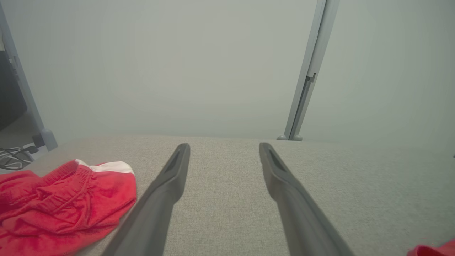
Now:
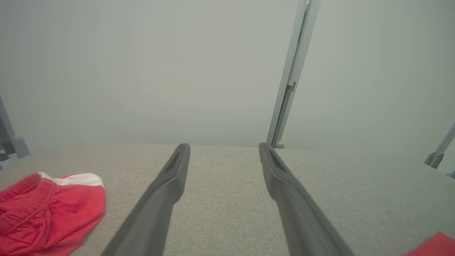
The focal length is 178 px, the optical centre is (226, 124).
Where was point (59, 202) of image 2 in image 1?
[96, 186]
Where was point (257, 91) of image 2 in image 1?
[275, 83]
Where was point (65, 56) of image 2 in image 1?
[89, 53]
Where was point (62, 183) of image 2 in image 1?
[96, 170]
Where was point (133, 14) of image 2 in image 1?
[152, 9]
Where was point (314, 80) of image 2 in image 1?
[335, 71]
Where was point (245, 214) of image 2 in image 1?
[270, 202]
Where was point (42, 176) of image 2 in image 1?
[79, 163]
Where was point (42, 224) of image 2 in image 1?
[83, 206]
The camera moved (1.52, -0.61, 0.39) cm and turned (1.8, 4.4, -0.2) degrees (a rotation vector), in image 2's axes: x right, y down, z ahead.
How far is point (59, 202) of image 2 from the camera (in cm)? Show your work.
Same point in image 1: (96, 186)
Lens distortion: too large to triangulate
Depth by eye ≈ 19.3 cm
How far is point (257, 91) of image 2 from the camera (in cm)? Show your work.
Same point in image 1: (275, 83)
Lens distortion: small
Corrected for the turn = (275, 83) rotated by (-1.8, -4.4, 0.2) degrees = (260, 90)
Parallax in x = 260 − 257 = 3 px, too small to triangulate
Depth by eye ≈ 66.4 cm
